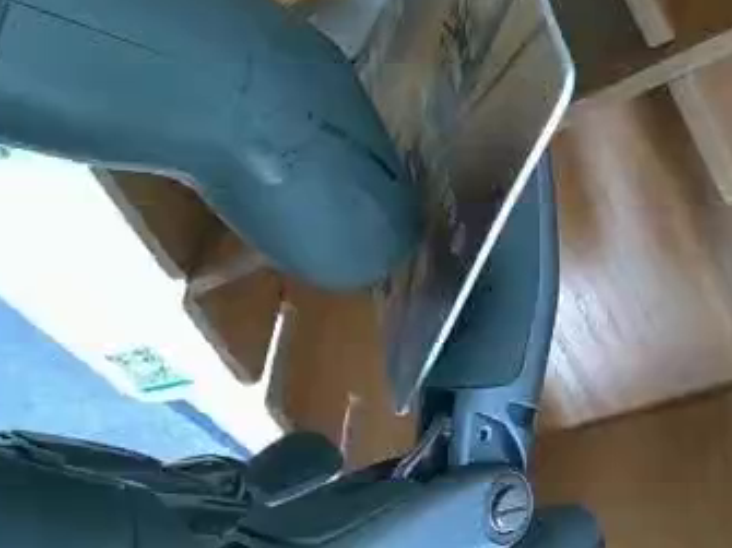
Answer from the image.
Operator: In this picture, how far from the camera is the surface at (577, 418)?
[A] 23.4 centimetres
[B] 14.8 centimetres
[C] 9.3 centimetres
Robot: [A] 23.4 centimetres
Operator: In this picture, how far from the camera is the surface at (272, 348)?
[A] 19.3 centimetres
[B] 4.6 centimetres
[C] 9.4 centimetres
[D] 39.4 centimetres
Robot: [A] 19.3 centimetres
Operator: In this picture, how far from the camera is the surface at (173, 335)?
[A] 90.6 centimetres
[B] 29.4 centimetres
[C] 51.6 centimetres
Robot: [B] 29.4 centimetres
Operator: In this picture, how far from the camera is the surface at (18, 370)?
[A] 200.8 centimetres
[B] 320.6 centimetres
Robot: [A] 200.8 centimetres
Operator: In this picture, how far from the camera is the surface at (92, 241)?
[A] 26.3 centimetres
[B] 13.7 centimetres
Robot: [A] 26.3 centimetres
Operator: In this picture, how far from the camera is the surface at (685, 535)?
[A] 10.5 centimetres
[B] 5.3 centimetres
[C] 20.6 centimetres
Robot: [C] 20.6 centimetres
